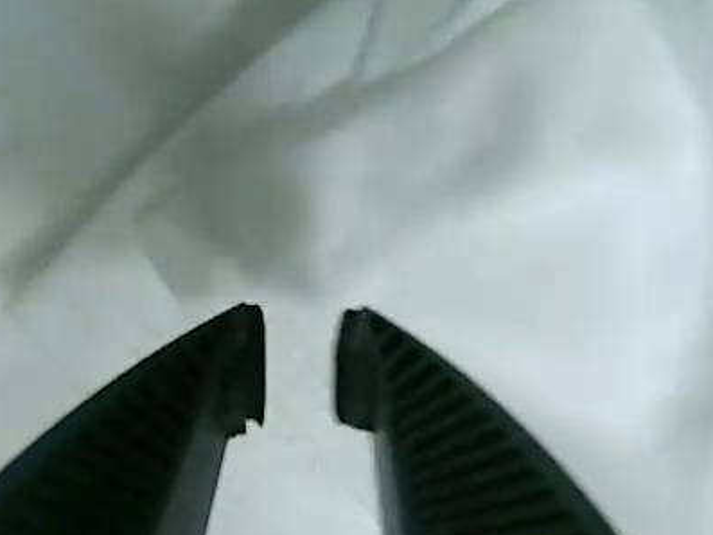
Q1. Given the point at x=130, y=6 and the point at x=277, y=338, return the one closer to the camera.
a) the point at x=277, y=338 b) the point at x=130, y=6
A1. b)

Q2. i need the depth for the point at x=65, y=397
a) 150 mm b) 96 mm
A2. a)

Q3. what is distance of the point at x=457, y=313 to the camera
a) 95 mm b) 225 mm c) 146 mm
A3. c)

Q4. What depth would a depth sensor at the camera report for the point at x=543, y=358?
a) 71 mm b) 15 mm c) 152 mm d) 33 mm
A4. c)

